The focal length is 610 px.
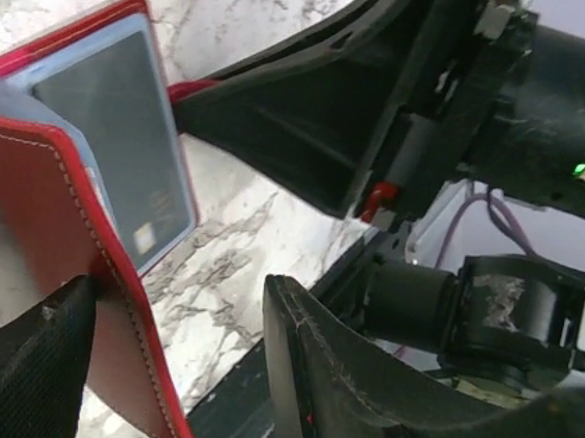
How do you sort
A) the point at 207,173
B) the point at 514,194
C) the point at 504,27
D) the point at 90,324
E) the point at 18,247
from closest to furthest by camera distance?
the point at 90,324 < the point at 504,27 < the point at 18,247 < the point at 514,194 < the point at 207,173

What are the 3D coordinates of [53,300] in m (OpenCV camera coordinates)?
(-0.048, 0.017, 0.117)

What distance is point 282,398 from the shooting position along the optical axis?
0.396ft

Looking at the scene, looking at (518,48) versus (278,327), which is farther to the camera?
(518,48)

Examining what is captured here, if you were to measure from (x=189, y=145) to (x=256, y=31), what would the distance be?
0.074m

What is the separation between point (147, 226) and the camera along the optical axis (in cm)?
23.1

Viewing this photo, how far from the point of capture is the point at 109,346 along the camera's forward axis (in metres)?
0.162

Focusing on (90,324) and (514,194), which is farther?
(514,194)

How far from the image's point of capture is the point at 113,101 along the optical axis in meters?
0.206

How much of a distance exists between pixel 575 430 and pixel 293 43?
0.214 meters

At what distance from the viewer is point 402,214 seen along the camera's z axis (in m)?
0.218

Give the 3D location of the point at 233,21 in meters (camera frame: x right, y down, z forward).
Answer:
(-0.028, -0.092, 0.280)

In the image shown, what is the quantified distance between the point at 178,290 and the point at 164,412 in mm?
117

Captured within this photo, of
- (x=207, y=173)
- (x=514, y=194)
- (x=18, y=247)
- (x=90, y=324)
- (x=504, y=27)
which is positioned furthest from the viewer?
(x=207, y=173)

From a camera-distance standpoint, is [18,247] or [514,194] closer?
[18,247]

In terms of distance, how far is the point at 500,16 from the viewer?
16.7 cm

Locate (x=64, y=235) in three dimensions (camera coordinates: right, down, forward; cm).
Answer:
(-5.7, 0.4, 14.6)

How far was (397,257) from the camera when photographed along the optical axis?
53.6 centimetres

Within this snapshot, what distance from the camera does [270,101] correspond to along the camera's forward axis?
0.221 meters

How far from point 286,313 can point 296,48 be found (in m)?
0.144

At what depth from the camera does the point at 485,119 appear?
7.74 inches

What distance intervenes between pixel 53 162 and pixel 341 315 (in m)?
0.339
